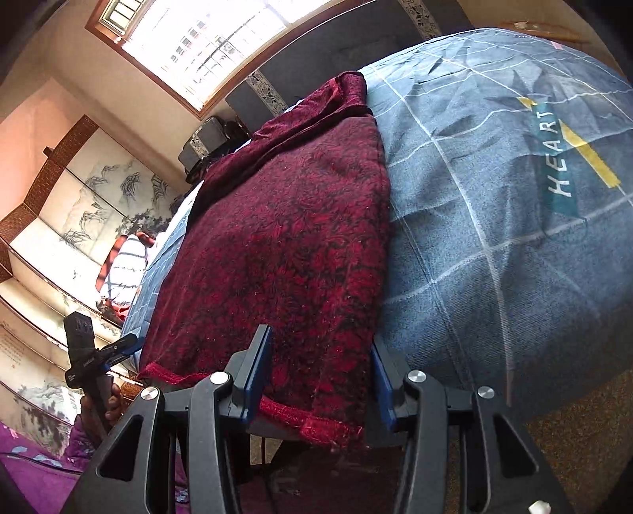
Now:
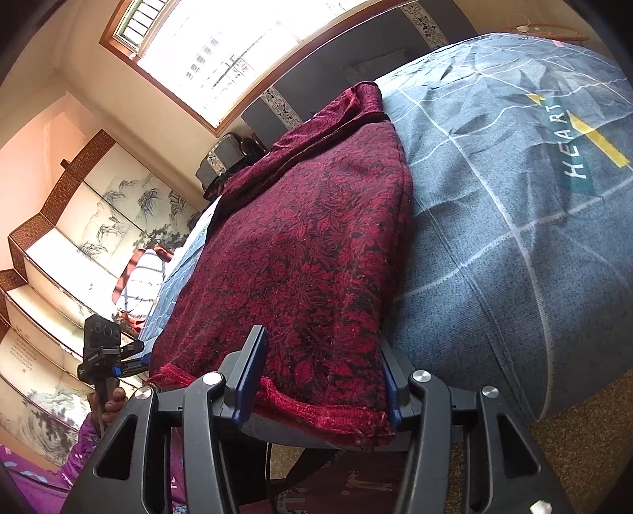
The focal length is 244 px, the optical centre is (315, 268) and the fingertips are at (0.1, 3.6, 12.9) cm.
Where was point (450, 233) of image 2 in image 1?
[423, 244]
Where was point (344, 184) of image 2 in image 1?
[321, 184]
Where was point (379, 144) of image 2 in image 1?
[359, 142]
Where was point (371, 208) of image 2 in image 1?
[349, 217]
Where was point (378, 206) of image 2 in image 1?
[358, 217]
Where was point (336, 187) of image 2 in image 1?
[313, 185]
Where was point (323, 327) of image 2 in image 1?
[298, 332]
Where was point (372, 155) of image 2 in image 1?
[350, 154]
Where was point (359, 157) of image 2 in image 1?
[338, 155]
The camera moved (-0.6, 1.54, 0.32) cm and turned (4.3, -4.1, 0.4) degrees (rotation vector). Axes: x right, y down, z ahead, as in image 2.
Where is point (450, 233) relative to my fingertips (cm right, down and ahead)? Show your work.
In image 1: (423, 244)
Lens distortion: too large to triangulate
Depth by eye ≈ 11.8 cm
Right of the camera ≈ 7.4 cm
Down from the camera ≈ -1.9 cm
From the fingertips = (right, down, depth) - fingertips = (7.4, -1.9, 11.8) - (0.1, 3.6, 12.9) = (7.3, -5.5, -1.1) cm
Would closing now pinch that exact spot? no
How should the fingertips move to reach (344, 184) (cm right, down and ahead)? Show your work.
In image 1: (321, 184)
Lens distortion: small
With the camera's turn undone = (321, 184) rotated by (-4.3, 4.1, -0.4) degrees = (338, 204)
Parallax in y = 204 - 184 = 20 px
Pixels from centre = 204 - 268 = -64 px
Depth = (focal length · move down - pixels from centre · move ahead) / parallax = (244 · 1.54 - (-64) · 0.32) / 20 = (375.76 - (-20.48)) / 20 = 396.24 / 20 = 19.8 cm
Right of the camera ≈ 2.5 cm
Down from the camera ≈ -7.1 cm
From the fingertips = (right, down, depth) - fingertips = (2.5, -7.1, 19.8) - (0.1, 3.6, 12.9) = (2.4, -10.7, 6.9) cm
Would closing now pinch that exact spot? no
